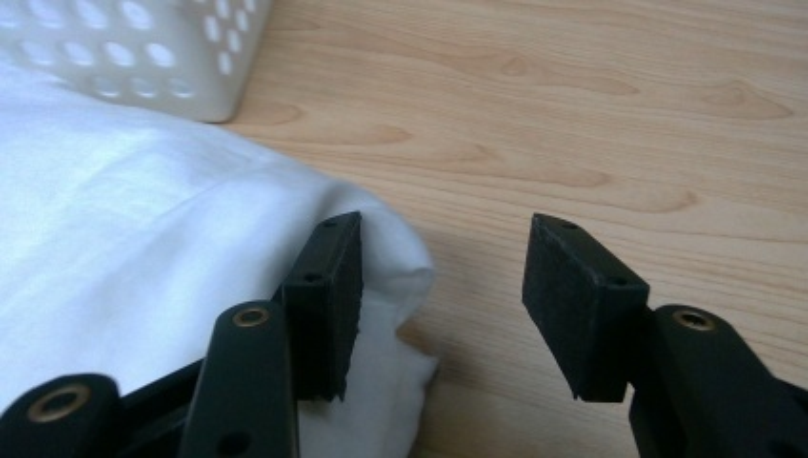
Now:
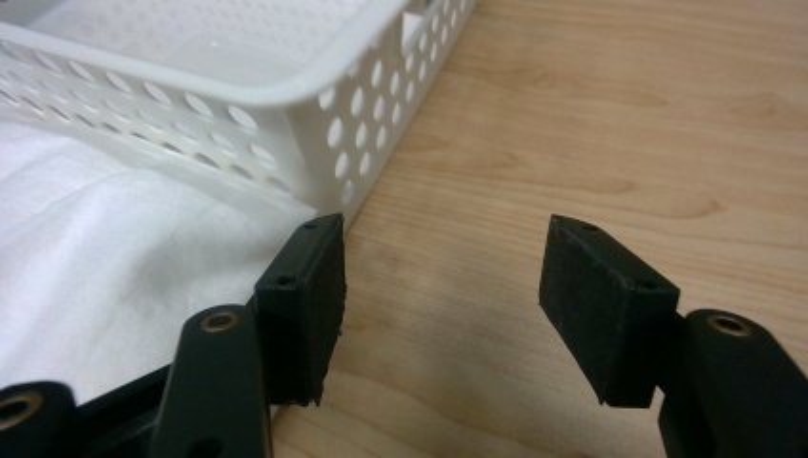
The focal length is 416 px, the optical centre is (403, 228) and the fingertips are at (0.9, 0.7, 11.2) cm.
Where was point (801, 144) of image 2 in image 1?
[770, 132]
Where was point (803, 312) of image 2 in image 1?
[783, 308]
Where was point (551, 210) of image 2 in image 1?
[526, 207]
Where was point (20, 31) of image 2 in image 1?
out of view
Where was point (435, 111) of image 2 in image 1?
[397, 100]
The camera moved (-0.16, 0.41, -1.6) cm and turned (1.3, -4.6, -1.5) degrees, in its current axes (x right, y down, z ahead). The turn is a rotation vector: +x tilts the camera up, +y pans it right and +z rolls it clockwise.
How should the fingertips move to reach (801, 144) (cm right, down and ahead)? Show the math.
Same point in image 1: (770, 132)
Lens distortion: small
Corrected for the turn = (770, 132) rotated by (-1.3, 4.6, 1.5) degrees = (835, 145)
Shift in x = 835 − 801 = 34 px
Pixels from centre = 835 − 403 = 432 px
Depth = (focal length × move right − pixels from centre × move ahead) / shift = (416 × (-0.16) − 432 × (-1.6)) / 34 = (-66.56 − (-691.2)) / 34 = 624.64 / 34 = 18.4 cm
Right of the camera ≈ 17.8 cm
Down from the camera ≈ -3.8 cm
Offset = (right, down, depth) − fingertips = (17.8, -3.8, 18.4) − (0.9, 0.7, 11.2) = (16.9, -4.5, 7.2) cm
Would the fingertips close on that exact spot? no
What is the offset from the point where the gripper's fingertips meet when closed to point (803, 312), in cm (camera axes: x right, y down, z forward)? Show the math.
Same point in image 1: (783, 308)
Lens distortion: small
Corrected for the turn = (783, 308) rotated by (-1.3, 4.6, 1.5) degrees = (849, 336)
Shift in x = 849 − 803 = 46 px
Pixels from centre = 849 − 403 = 446 px
Depth = (focal length × move right − pixels from centre × move ahead) / shift = (416 × (-0.16) − 446 × (-1.6)) / 46 = (-66.56 − (-713.6)) / 46 = 647.04 / 46 = 14.1 cm
Right of the camera ≈ 13.7 cm
Down from the camera ≈ 2.9 cm
Offset = (right, down, depth) − fingertips = (13.7, 2.9, 14.1) − (0.9, 0.7, 11.2) = (12.8, 2.2, 2.9) cm
Would the fingertips close on that exact spot? no
